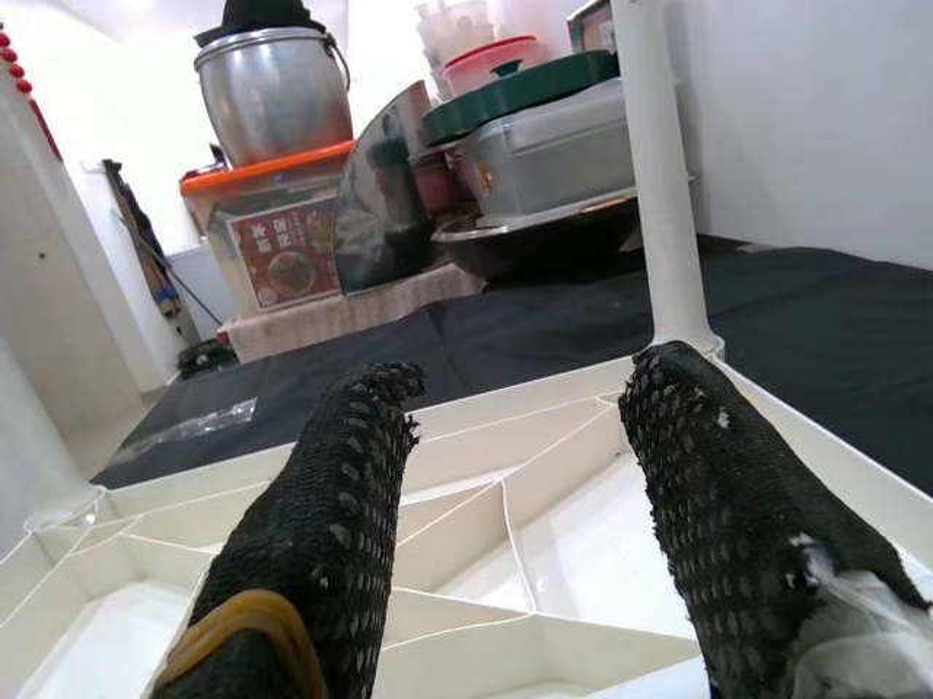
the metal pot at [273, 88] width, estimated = 26.1 cm
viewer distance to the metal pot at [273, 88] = 102.8 cm
